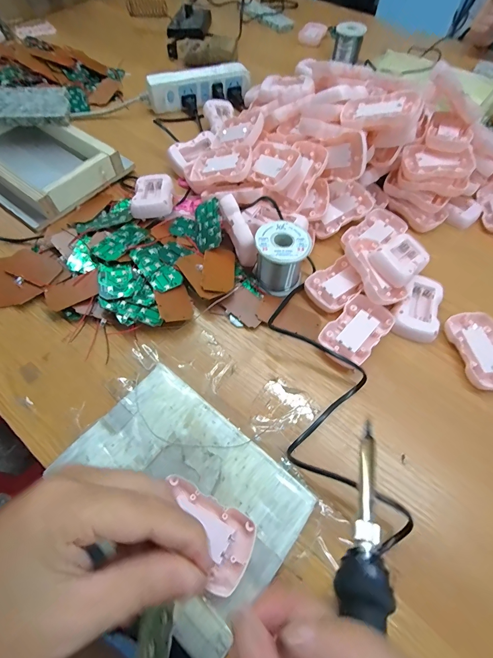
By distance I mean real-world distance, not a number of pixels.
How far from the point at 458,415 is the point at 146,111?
27.60 inches

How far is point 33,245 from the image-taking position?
415mm

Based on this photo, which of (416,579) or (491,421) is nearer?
(416,579)

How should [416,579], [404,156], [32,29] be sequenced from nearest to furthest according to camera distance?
[416,579]
[404,156]
[32,29]

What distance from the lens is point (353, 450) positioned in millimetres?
299

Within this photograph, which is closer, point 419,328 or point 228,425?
point 228,425

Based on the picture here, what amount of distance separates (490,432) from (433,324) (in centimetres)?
12.0

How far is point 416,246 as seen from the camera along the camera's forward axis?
38.9 centimetres

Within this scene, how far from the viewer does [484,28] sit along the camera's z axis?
67.7 cm

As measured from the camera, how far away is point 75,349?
34.1 cm

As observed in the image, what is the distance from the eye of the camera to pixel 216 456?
0.288 meters

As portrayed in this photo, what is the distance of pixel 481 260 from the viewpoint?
449mm

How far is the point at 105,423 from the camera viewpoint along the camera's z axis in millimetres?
299

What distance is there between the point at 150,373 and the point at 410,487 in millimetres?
269

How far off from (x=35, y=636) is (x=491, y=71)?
107.6 cm

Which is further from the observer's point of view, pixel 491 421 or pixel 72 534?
pixel 491 421

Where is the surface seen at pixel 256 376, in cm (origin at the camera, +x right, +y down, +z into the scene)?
(1.1, 5.0, 33.4)

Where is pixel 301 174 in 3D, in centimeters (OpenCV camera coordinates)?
(7.0, -19.7, 40.0)

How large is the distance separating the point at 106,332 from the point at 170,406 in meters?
0.118

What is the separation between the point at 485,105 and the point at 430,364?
527 mm

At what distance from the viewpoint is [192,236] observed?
16.41 inches

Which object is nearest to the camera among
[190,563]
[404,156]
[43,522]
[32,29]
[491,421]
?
[43,522]

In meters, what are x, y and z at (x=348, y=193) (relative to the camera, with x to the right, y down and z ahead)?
(0.140, -0.186, 0.431)
